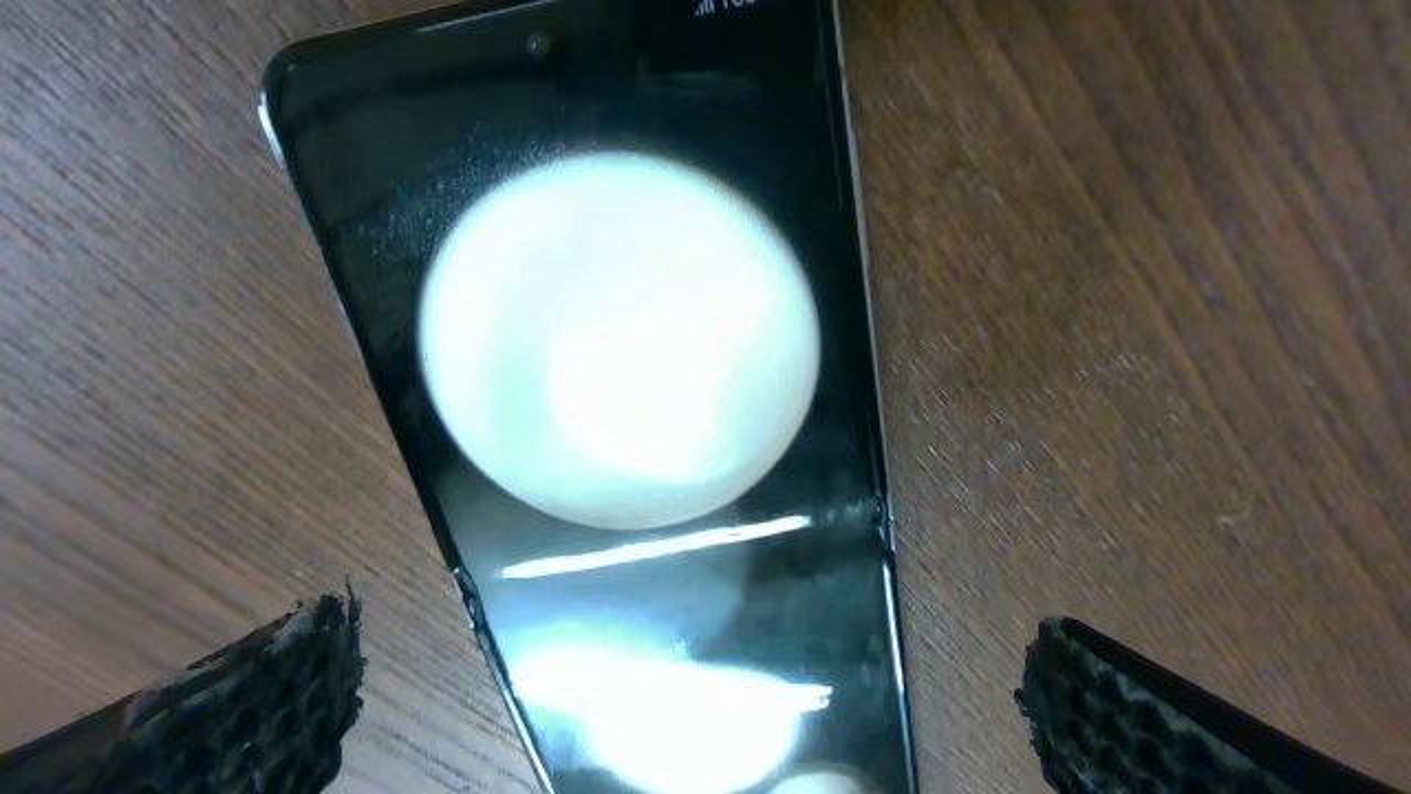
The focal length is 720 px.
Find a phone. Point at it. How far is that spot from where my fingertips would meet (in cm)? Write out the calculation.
Where the fingertips would meet: at (701, 652), depth ≈ 9.5 cm
Phone: at (693, 638), depth ≈ 12.7 cm
Ahead = object depth − fingertip depth = 12.7 − 9.5 = 3.2 cm
Right of the fingertips ≈ -0.2 cm
Down from the fingertips ≈ 0.9 cm
Total distance = √(ahead² + right² + down²) = √(3.2² + (-0.2)² + 0.9²) = 3.3 cm
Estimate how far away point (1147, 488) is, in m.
0.13
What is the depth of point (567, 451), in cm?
11.1
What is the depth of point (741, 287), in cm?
10.2
